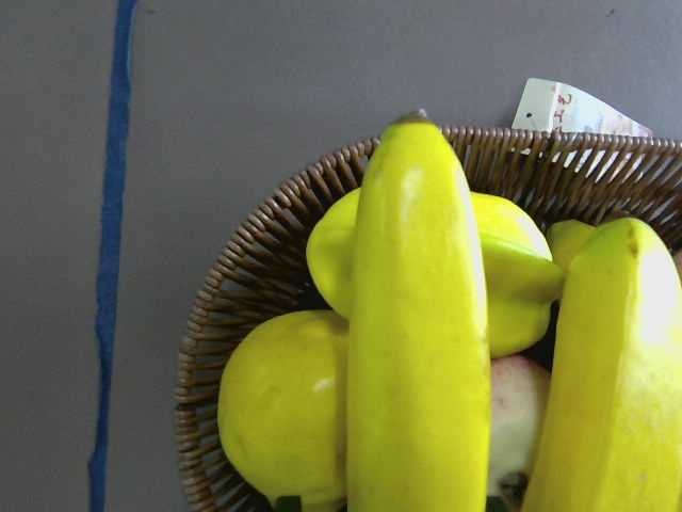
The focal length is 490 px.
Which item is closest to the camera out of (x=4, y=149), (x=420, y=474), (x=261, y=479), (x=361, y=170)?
(x=420, y=474)

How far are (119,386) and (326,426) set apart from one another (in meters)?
0.13

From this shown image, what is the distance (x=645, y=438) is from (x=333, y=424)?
9.2 cm

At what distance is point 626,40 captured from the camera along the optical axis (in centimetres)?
25.7

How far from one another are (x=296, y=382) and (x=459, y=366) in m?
0.06

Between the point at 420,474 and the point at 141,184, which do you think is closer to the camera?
the point at 420,474

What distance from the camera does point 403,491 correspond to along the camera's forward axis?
0.425 ft

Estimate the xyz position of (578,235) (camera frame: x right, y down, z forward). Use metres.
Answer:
(0.102, -0.008, 0.214)

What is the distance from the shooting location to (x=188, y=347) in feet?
0.65

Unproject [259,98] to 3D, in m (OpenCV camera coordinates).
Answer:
(-0.041, -0.077, 0.243)

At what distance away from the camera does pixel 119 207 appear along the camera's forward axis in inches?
9.36

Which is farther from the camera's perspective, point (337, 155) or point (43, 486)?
point (43, 486)

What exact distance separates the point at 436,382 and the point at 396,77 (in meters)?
0.17

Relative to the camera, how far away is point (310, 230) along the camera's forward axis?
0.22 meters

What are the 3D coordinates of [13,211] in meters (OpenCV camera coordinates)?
(-0.157, -0.020, 0.234)

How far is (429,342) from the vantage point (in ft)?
0.43

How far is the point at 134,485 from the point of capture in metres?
0.24

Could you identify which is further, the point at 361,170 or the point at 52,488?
the point at 52,488

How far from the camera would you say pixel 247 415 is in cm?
16.4

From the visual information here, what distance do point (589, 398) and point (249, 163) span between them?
0.577 feet

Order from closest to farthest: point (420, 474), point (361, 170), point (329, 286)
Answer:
1. point (420, 474)
2. point (329, 286)
3. point (361, 170)

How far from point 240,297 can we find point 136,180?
0.08m

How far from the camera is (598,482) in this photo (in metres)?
0.14
